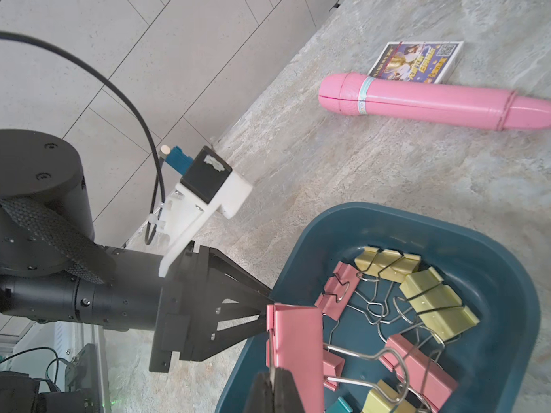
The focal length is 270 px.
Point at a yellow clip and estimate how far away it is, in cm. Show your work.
Position in the image: (373, 261)
Opposite edges: (383, 278), (389, 249)
Apparent size = sqrt((389 - 383)**2 + (278 - 249)**2) = 30 px
True size ~ 2.6 cm
Depth = focal length * true size / apparent size = 270 * 2.6 / 30 = 23.4 cm
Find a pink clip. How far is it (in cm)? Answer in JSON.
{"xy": [439, 382], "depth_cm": 19.2}
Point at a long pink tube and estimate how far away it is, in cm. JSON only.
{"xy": [352, 94], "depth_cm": 31.4}
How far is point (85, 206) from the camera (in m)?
0.168
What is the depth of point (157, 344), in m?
0.180
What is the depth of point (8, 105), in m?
0.409
